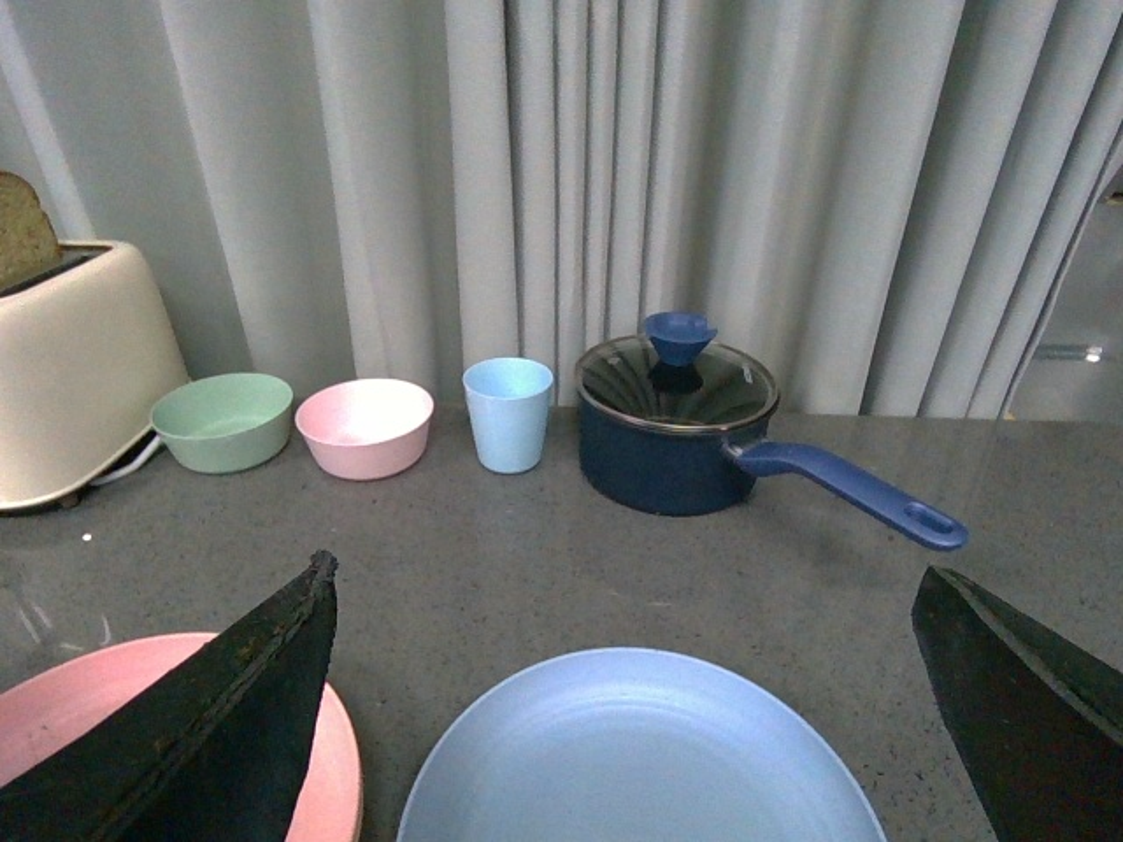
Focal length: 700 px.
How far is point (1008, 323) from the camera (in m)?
0.661
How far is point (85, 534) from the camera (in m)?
0.525
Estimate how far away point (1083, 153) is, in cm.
56.9
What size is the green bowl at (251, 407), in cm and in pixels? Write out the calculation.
Actual span ≈ 11.5 cm
Edge pixels: (153, 423), (290, 423)
Span in the image = 290 - 153 = 137 px
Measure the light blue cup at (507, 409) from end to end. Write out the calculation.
Actual span ≈ 10.4 cm
Edge pixels: (507, 358), (507, 472)
Span in the image = 472 - 358 = 114 px
